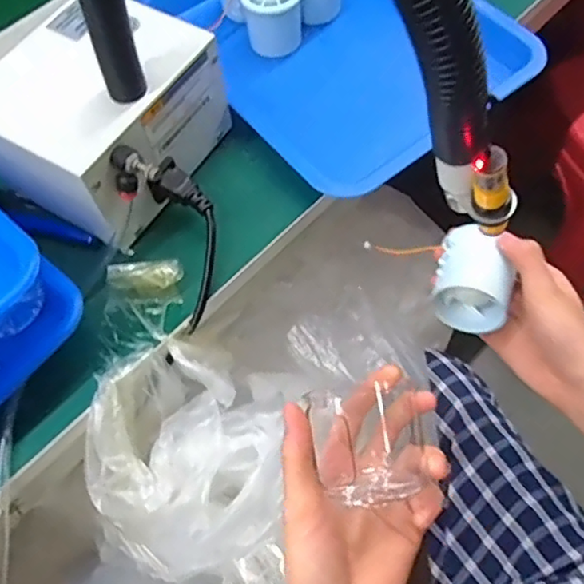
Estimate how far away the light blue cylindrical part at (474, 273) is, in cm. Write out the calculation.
Edges: (474, 224), (474, 335)
Actual size ≈ 7.8 cm
Size in pixels = 335 - 224 = 111 px
Focal length ≈ 610 px
Distance = focal length * actual size / size in pixels = 610 * 7.8 / 111 = 42.9 cm
